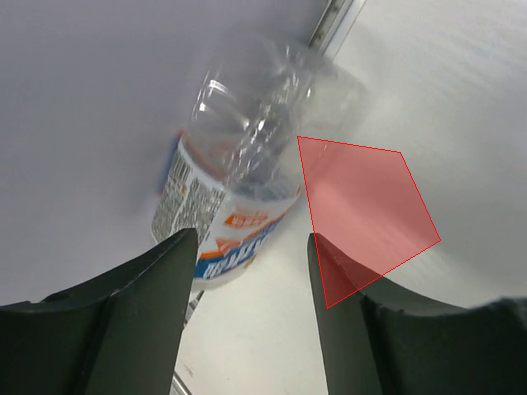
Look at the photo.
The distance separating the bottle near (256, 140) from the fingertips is 77 millimeters.
